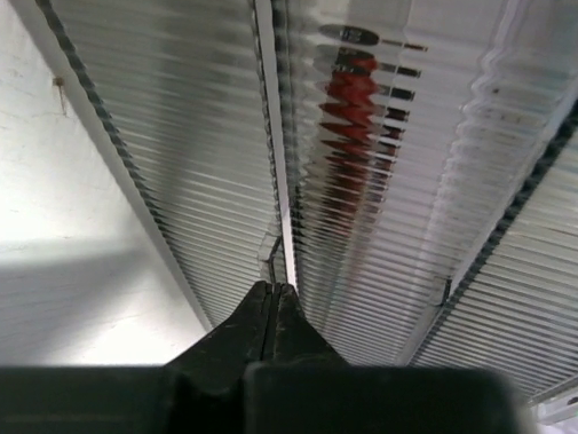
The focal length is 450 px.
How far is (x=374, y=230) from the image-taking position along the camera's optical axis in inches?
4.86

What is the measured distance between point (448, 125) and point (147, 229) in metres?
0.116

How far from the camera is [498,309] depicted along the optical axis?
13.3cm

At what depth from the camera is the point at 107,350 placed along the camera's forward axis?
0.529 feet

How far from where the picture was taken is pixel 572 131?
79mm

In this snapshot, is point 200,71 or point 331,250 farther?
point 331,250

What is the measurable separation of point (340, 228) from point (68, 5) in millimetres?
83

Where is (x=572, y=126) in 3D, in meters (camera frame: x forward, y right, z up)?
(0.078, 0.049, 0.016)

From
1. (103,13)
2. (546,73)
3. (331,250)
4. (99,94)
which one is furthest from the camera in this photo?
(331,250)

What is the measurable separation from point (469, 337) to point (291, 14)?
122 mm

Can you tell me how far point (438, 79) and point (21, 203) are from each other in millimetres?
97

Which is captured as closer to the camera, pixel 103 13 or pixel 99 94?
pixel 103 13

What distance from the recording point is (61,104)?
0.367ft

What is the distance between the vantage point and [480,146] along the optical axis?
0.290 feet

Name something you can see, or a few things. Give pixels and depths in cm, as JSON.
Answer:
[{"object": "dark-red stick", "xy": [350, 111], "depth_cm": 9.3}]

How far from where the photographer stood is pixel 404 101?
8.6 centimetres

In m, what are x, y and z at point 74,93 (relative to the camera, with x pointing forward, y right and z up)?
(0.114, -0.054, 0.031)

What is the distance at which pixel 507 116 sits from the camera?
81 millimetres
